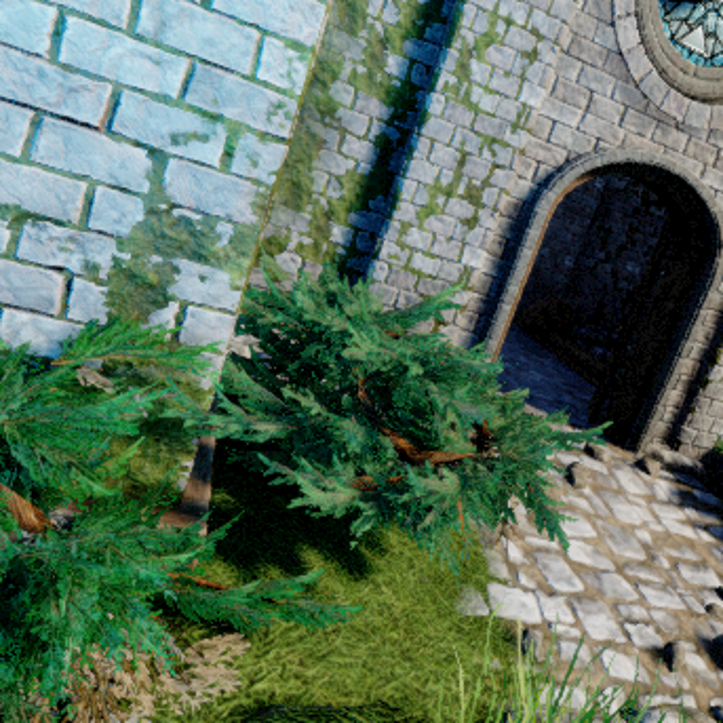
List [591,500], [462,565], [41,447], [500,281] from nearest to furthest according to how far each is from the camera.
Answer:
[41,447], [462,565], [591,500], [500,281]

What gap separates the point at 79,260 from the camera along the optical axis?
282cm

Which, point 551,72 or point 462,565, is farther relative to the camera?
point 551,72

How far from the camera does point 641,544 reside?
212 inches

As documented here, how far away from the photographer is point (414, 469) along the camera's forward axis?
140 inches

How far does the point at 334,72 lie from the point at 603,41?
94.7 inches

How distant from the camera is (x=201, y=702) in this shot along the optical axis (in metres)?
2.82

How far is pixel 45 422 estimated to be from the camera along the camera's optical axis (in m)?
2.32

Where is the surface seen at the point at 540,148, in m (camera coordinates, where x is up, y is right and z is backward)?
(1.93, 1.64, -5.83)

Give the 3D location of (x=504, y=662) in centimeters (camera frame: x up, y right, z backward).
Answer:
(-166, 82, -379)

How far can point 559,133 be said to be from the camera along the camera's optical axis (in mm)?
5810

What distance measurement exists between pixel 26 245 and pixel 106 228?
30 cm

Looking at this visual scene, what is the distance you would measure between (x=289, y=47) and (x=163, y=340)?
4.13 ft

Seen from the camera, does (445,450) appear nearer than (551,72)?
Yes

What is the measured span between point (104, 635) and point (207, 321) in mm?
1336

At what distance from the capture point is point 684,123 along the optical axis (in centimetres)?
590

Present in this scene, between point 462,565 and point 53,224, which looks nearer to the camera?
point 53,224

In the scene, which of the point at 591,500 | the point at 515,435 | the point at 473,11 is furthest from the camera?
the point at 591,500

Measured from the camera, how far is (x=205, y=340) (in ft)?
9.89

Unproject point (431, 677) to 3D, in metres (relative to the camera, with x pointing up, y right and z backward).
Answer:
(-1.62, 0.38, -3.57)

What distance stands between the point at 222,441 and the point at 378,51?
3.38 metres

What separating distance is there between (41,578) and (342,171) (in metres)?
4.39

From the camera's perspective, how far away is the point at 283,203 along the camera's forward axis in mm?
5782
